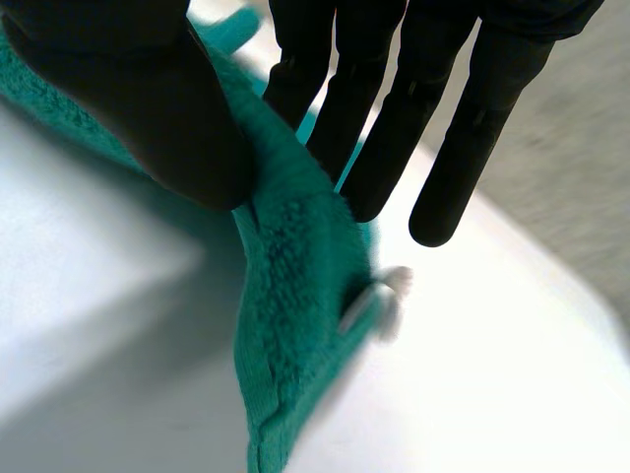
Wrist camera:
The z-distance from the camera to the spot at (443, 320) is 9.1 in.
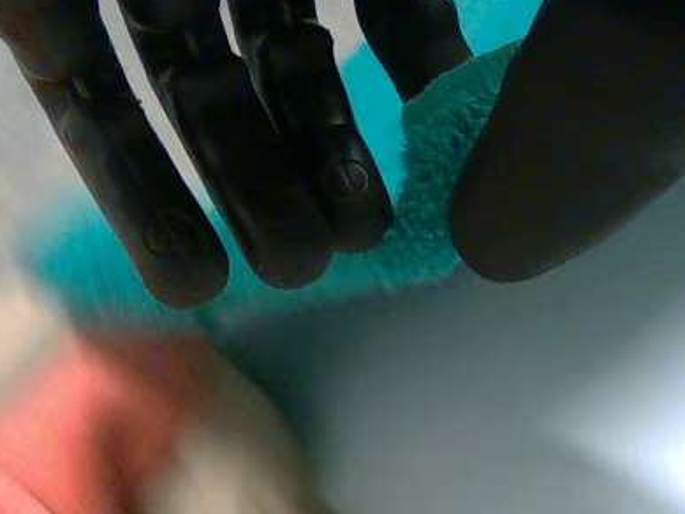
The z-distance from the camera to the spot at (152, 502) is 9.7 in.
